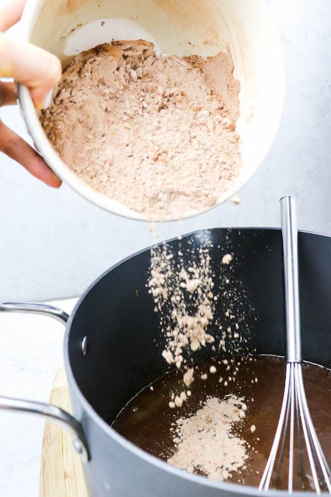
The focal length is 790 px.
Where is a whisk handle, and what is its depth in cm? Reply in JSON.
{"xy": [290, 278], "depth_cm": 57.9}
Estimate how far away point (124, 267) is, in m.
0.577
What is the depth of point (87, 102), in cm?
49.3
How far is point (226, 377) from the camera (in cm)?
62.7
